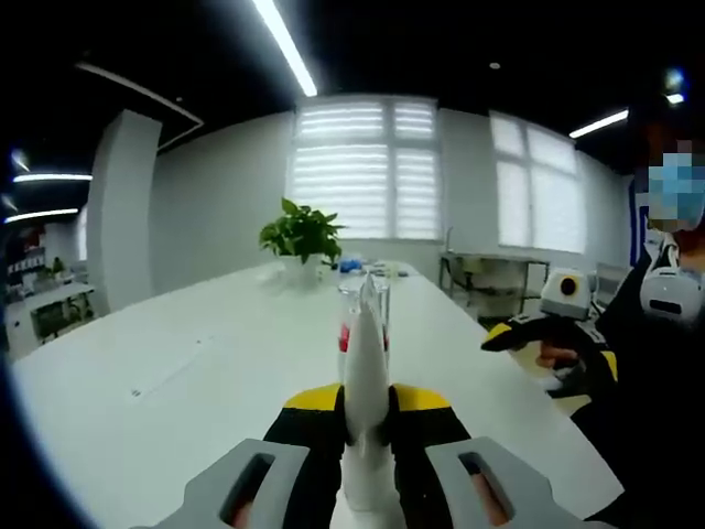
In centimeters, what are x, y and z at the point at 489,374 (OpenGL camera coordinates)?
(19.1, -14.4, -29.6)

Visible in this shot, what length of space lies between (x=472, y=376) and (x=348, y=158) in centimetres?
246.0

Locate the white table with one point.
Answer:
(165,375)

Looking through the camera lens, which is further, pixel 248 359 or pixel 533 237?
pixel 533 237

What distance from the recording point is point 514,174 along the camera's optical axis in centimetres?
215.7

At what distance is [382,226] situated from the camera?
2.387 metres

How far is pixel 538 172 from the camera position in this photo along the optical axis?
2125 millimetres

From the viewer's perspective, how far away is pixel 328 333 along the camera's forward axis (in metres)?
0.471

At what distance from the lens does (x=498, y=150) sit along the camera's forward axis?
6.957 ft

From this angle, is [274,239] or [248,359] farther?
[274,239]

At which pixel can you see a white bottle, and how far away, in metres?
(366, 397), 0.082 metres

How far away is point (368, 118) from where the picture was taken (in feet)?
7.136

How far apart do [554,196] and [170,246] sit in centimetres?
520.2

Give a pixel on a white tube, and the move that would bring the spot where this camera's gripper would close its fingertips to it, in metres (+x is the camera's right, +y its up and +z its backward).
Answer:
(366,364), offset (0.004, 0.018, 0.041)

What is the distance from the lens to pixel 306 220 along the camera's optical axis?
2.974ft

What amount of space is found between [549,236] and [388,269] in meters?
2.522

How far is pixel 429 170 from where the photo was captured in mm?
2264

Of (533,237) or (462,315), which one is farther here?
(533,237)

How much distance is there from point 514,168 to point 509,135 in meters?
0.460

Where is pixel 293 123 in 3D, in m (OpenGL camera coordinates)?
(-0.806, 1.776, -2.164)

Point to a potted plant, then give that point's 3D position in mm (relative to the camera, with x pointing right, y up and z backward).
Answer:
(297, 234), at (-255, 173, -870)
